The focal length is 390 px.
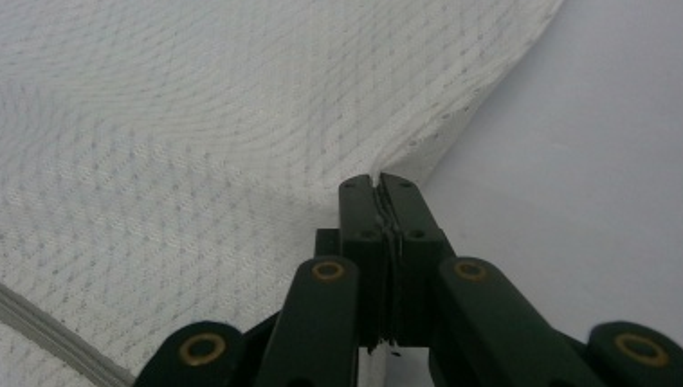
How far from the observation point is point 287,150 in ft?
0.458

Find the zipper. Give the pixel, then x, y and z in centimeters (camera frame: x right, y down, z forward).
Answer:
[40, 323], at (-8.9, 3.8, 11.6)

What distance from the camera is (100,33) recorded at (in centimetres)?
18.0

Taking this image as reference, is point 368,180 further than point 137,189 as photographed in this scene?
No

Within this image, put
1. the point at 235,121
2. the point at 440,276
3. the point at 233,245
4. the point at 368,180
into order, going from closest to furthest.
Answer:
the point at 440,276, the point at 368,180, the point at 233,245, the point at 235,121

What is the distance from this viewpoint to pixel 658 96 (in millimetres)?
139

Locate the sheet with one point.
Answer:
[611,150]

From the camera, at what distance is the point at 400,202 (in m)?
0.090

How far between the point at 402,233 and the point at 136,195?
10.5cm

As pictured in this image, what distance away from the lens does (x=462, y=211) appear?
0.439ft

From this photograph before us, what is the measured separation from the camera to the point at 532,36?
148mm

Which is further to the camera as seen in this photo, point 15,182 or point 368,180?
point 15,182

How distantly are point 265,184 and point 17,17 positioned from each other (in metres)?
0.164

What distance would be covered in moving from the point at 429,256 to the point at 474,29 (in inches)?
4.10

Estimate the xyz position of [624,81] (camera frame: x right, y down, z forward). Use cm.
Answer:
(10.4, -4.1, 14.2)

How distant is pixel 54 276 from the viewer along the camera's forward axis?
12.7 centimetres

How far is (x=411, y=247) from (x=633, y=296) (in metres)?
0.092

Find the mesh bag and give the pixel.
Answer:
(213, 105)

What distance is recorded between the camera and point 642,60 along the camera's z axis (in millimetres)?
143

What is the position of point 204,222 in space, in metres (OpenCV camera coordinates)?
(-0.045, 0.010, 0.130)
